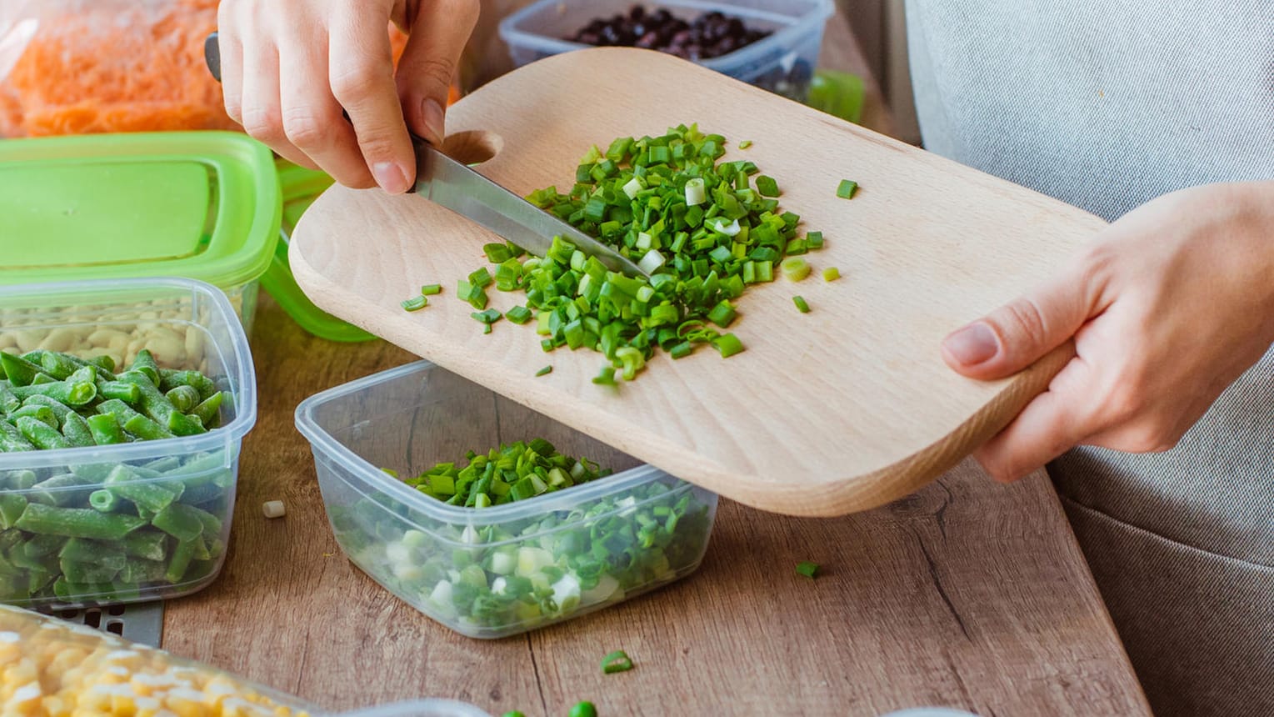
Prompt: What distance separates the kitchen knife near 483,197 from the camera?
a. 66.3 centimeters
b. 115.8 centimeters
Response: a

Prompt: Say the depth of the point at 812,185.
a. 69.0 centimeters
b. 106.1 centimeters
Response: a

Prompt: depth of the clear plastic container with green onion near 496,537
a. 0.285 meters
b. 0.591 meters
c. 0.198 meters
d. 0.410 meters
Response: b

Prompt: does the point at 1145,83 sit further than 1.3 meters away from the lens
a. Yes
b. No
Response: b

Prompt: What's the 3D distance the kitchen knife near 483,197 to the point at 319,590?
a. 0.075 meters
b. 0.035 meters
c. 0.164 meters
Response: c

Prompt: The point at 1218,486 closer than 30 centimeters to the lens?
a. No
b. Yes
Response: a

